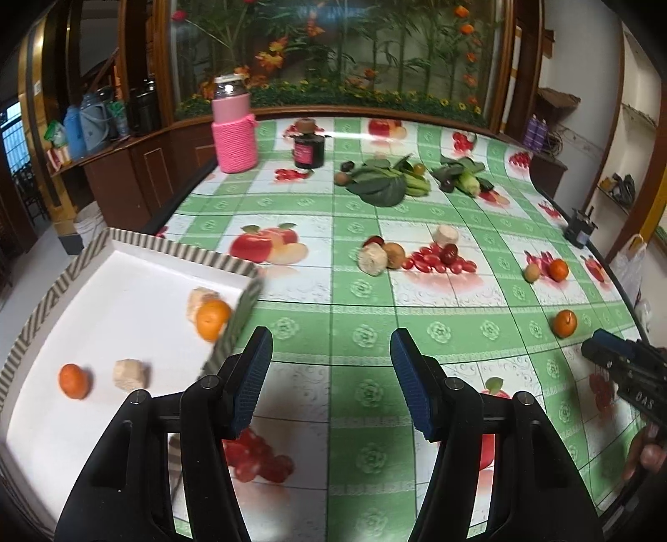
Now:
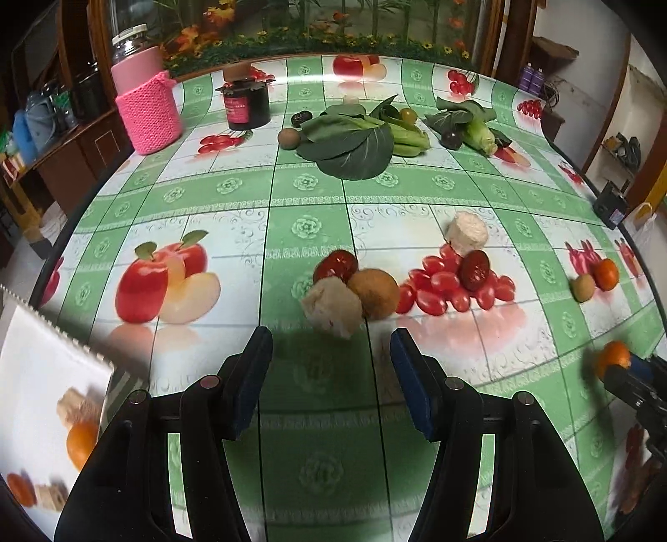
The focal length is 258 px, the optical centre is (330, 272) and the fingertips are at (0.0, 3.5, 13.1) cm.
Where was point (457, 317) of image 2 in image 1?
[438, 275]
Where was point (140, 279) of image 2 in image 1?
[250, 243]
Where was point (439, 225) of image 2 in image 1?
[431, 233]
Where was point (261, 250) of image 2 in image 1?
[330, 236]
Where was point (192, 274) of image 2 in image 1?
[289, 243]
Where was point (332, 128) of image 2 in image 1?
[369, 175]
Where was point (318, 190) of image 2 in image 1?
[361, 211]
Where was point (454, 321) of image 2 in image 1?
[436, 276]
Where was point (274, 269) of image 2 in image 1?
[338, 245]
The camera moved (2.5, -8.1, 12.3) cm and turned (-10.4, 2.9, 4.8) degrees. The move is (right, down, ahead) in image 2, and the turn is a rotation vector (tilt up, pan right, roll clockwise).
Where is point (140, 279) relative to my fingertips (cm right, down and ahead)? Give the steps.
In image 1: (250, 243)
Lens distortion: too large to triangulate
Depth by eye: about 14.9 cm
Right of the camera: about -13.7 cm
Down from the camera: about 0.5 cm
From the fingertips = (right, down, depth) - fingertips = (-13.7, 0.5, 14.9) - (0.0, 3.5, 13.1) = (-13.7, -3.0, 1.8) cm
If I closed now, would that point be between the fingertips? no
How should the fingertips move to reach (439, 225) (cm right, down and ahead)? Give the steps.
In image 1: (431, 233)
Lens distortion: small
Corrected for the turn = (431, 233) rotated by (10.4, -2.9, -4.8) degrees = (415, 176)
Parallax in y = 176 - 225 = -49 px
Pixels from centre = 176 - 272 = -96 px
Depth = (focal length * move down - pixels from centre * move ahead) / parallax = (258 * (-8.1) - (-96) * 12.3) / (-49) = (-2089.8 - (-1180.8)) / (-49) = -909 / (-49) = 18.6 cm
Right of the camera: about 8.5 cm
Down from the camera: about -3.7 cm
From the fingertips = (right, down, depth) - fingertips = (8.5, -3.7, 18.6) - (0.0, 3.5, 13.1) = (8.5, -7.2, 5.5) cm
If I closed now, would that point be between the fingertips? no
